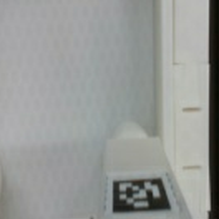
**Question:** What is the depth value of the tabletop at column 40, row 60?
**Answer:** around 18.0 cm

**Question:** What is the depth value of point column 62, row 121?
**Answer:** around 18.2 cm

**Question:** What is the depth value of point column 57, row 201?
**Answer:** around 18.5 cm

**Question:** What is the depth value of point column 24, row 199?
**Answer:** around 18.4 cm

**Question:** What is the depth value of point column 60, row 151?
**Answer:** around 18.3 cm

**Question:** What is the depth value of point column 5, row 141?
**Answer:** around 18.2 cm

